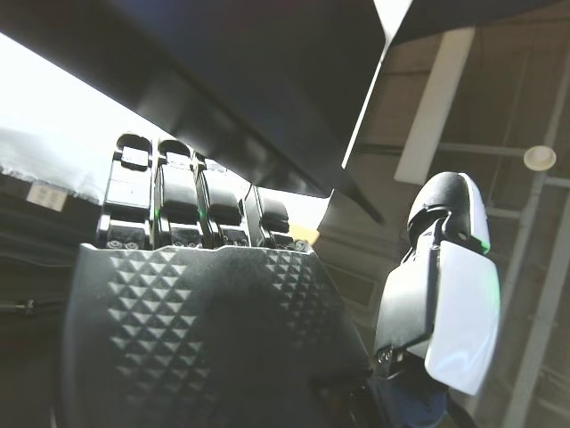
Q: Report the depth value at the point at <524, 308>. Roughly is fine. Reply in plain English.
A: About 2.0m.
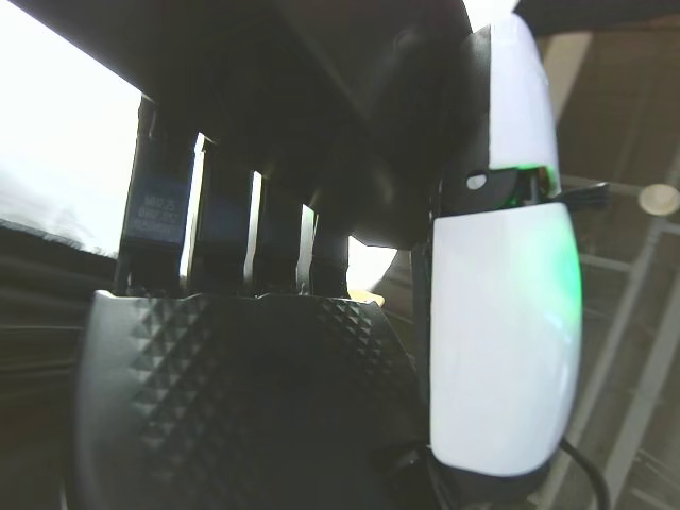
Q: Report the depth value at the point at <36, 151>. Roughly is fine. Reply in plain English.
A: About 0.3m.
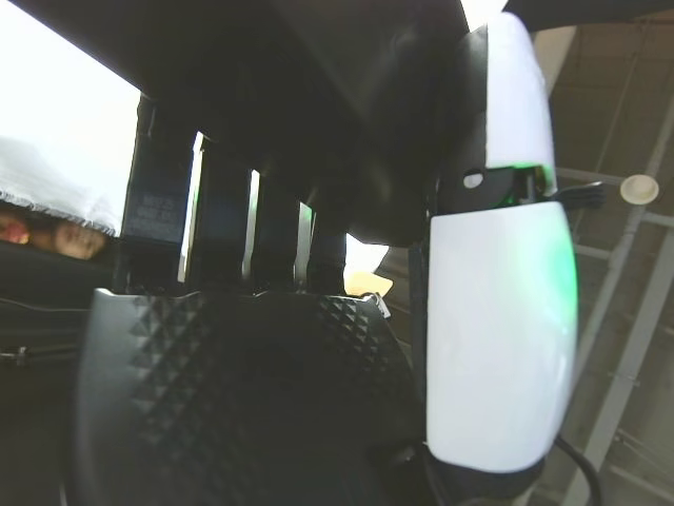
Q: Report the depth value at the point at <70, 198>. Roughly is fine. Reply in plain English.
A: About 0.3m.
